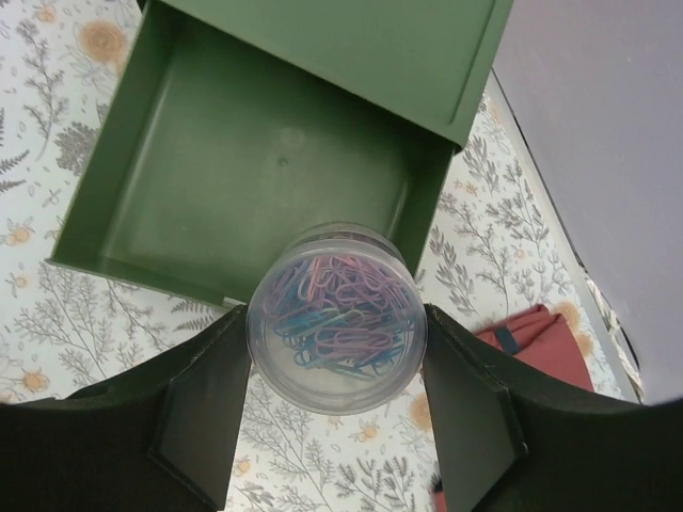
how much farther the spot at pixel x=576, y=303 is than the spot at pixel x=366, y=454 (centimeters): 6.6
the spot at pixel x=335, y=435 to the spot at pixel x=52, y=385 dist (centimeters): 26.9
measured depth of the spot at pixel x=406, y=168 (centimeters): 29.8
